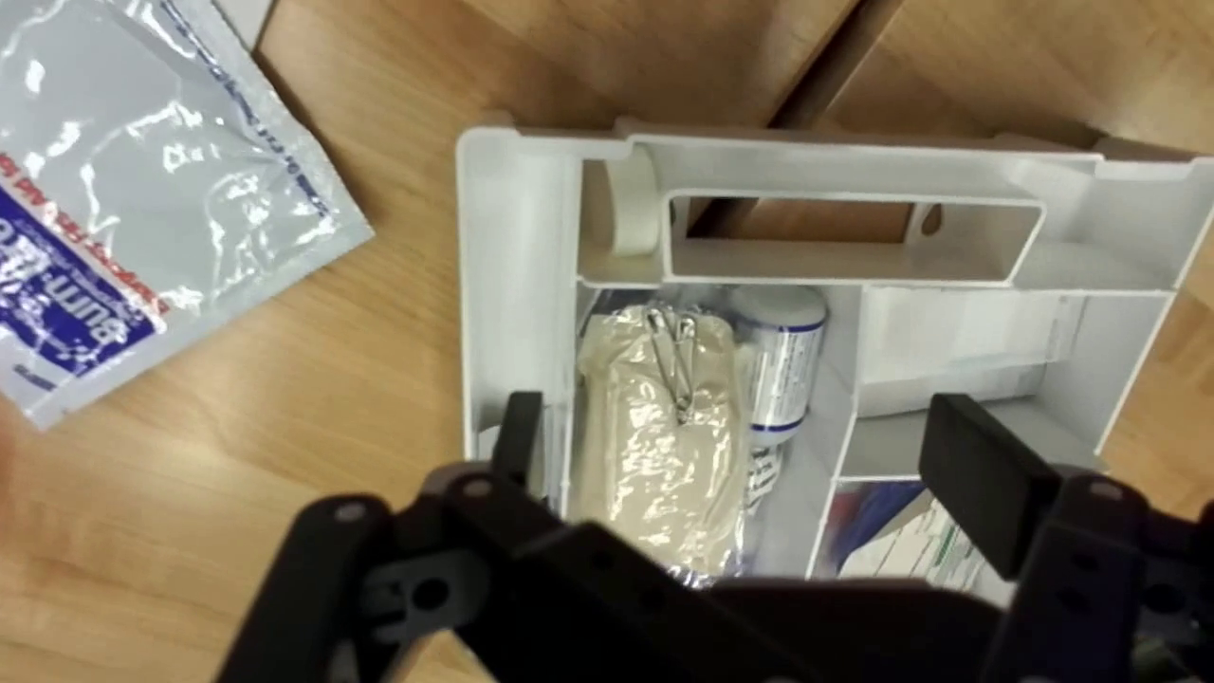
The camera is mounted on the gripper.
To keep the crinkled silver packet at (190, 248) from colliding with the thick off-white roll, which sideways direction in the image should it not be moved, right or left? Right.
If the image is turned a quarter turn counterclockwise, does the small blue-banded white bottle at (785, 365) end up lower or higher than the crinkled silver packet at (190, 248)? Higher.
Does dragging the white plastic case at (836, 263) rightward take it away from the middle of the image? Yes.
